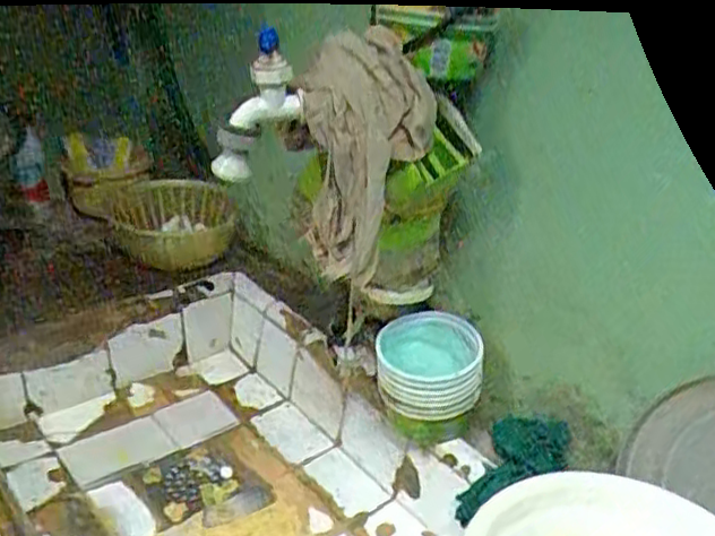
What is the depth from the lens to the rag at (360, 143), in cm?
66.5
